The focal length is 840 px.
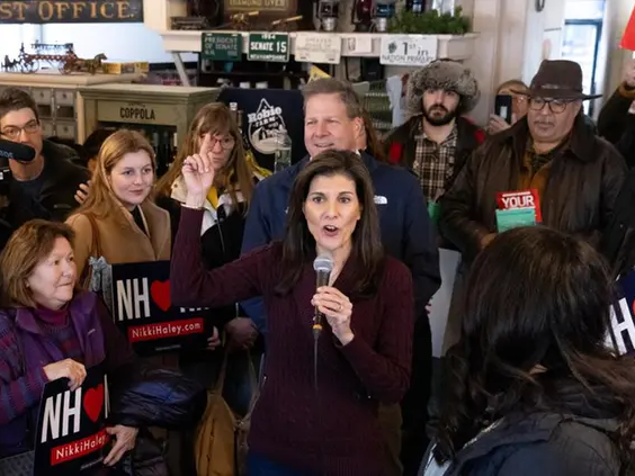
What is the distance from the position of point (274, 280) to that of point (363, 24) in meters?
3.70

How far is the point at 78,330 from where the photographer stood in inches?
90.2

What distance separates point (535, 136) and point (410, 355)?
5.01 ft

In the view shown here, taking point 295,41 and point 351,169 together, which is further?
point 295,41

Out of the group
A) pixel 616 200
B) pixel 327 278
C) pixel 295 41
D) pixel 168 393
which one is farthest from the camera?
pixel 295 41

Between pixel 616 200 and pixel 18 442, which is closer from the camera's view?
pixel 18 442

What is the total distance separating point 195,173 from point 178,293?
0.97 feet

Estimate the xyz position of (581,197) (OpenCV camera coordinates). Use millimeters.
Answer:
(962, -148, 3061)

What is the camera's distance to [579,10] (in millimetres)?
8872

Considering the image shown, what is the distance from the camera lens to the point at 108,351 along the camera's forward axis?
2.42m

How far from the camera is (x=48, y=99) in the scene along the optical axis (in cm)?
460

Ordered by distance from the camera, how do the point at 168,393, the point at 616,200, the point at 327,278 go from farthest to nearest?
the point at 616,200, the point at 168,393, the point at 327,278

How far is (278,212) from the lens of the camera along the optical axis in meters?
2.51

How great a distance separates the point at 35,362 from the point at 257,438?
25.0 inches

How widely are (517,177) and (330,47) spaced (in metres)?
2.38

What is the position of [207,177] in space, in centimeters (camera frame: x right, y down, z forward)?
(-27, -15, 203)

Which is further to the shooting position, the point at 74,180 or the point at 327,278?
the point at 74,180

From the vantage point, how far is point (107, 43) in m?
7.02

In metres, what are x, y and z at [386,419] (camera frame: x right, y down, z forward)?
(0.20, 0.52, 2.40)

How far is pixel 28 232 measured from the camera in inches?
89.3

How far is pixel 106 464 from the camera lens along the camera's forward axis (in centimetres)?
232

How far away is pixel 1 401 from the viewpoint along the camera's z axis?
210 cm

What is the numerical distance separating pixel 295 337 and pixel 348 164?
0.44 metres
